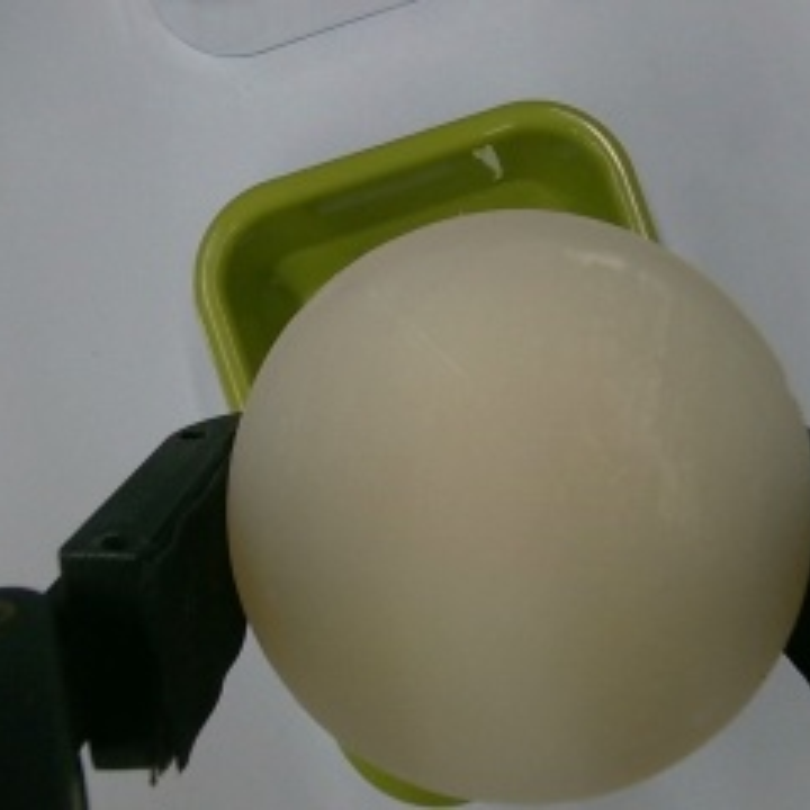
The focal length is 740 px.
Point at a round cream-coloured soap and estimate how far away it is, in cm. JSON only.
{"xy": [524, 497], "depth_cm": 6.9}
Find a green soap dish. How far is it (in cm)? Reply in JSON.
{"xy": [524, 156], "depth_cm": 15.8}
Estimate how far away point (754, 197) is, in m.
0.188
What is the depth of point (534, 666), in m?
0.071
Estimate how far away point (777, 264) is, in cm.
18.7
